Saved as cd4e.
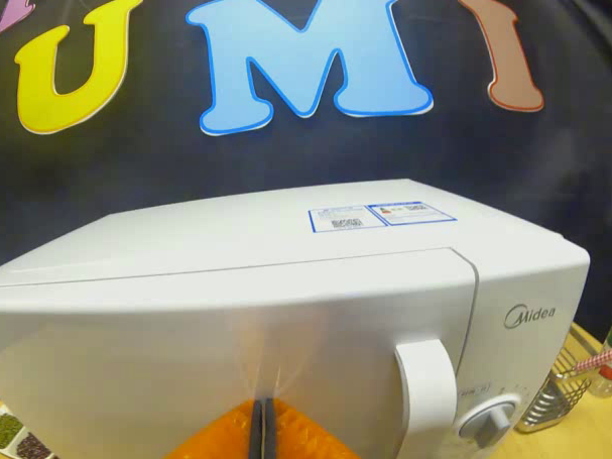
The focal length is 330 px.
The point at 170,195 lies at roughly 48 cm from the camera.
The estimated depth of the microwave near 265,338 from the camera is 11 cm.
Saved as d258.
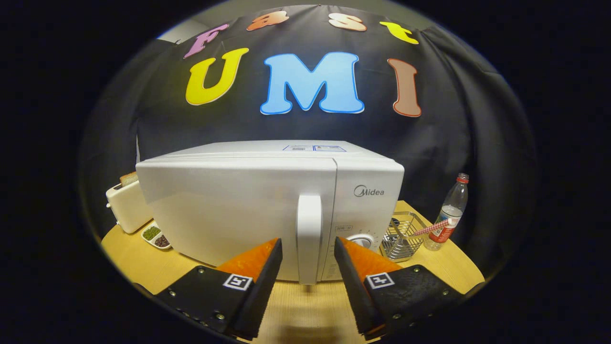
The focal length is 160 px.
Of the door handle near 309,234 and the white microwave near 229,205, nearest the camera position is the door handle.
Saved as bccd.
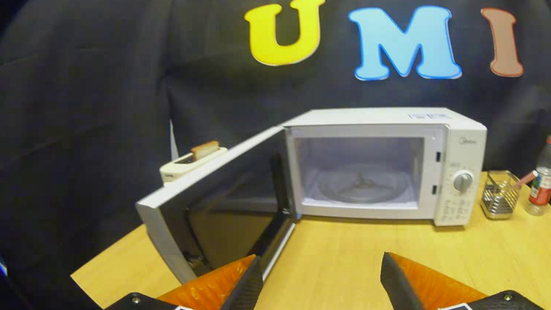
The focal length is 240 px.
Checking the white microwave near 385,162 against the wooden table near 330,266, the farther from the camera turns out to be the white microwave.
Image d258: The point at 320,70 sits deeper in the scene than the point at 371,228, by 25 cm.
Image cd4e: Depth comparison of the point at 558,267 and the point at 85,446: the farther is the point at 85,446.
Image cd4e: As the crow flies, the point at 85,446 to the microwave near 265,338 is 20 cm.
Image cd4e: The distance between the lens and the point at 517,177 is 46 cm.
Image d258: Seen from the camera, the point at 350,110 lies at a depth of 44 cm.
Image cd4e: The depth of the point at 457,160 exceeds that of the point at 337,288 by 35 cm.
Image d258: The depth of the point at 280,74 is 41 cm.
